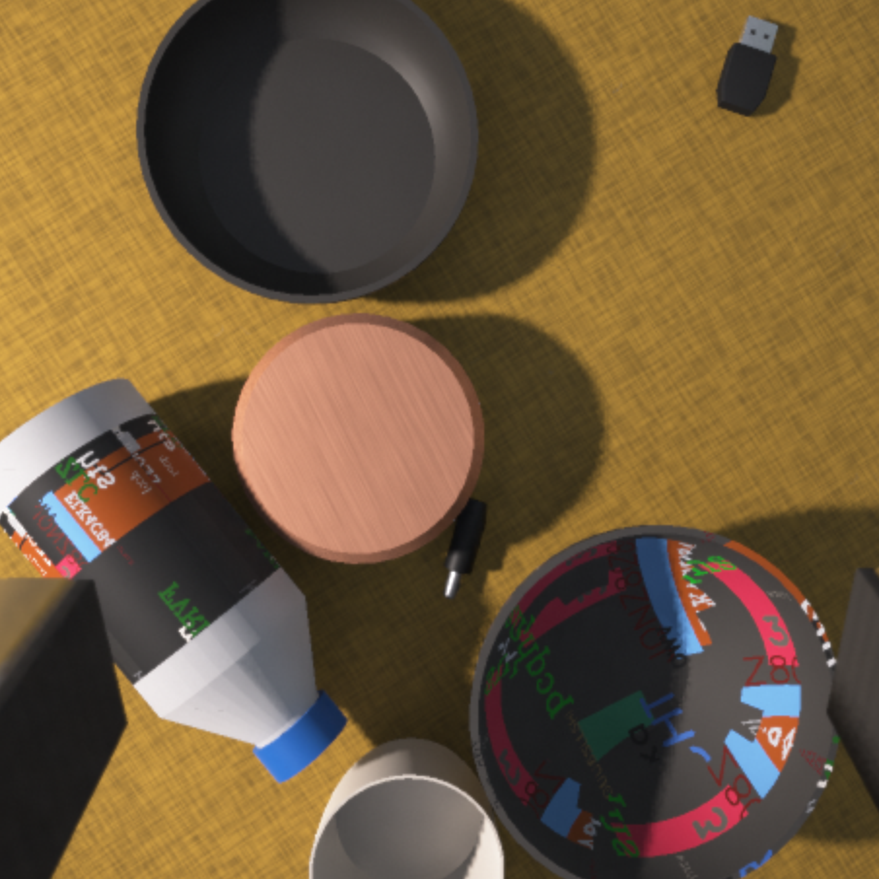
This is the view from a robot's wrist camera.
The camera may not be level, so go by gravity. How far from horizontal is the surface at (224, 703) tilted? 33°
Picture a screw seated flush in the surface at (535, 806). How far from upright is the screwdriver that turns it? 64°
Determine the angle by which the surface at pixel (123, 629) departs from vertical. 65°
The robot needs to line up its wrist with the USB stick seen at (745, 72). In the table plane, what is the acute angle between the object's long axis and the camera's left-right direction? 73°
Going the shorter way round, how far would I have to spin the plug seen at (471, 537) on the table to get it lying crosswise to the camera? 74°
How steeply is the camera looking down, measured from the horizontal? 89°
